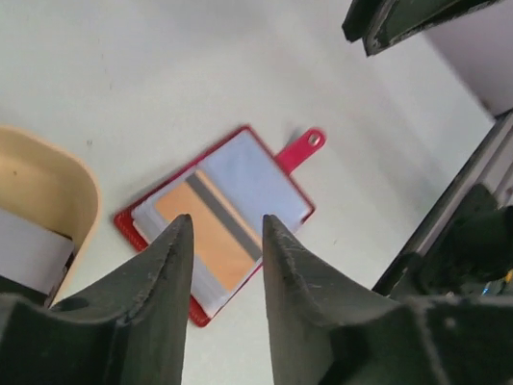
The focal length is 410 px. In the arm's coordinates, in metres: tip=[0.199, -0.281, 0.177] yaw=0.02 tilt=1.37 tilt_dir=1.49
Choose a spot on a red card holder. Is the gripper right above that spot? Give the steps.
Red card holder: pixel (304, 146)
Going straight down, the gripper lands at: (123, 300)
Error right in the image ≈ 0.155 m
Error up in the image ≈ 0.153 m
Image right, in the arm's axes = (cos(yaw), sin(yaw)) = (cos(0.02), sin(0.02)) = (1.000, 0.020)
Image up, in the arm's axes = (-sin(yaw), cos(yaw)) = (-0.020, 1.000)
Move = error right · image right + error up · image up = 0.155 · (1.000, 0.020) + 0.153 · (-0.020, 1.000) = (0.152, 0.156) m
Goal = tip + move = (0.199, -0.281) + (0.152, 0.156) = (0.351, -0.125) m
Length of the move = √(0.152² + 0.156²) = 0.218 m
Lined up (within 0.02 m)? 0.218 ≥ 0.02, so no
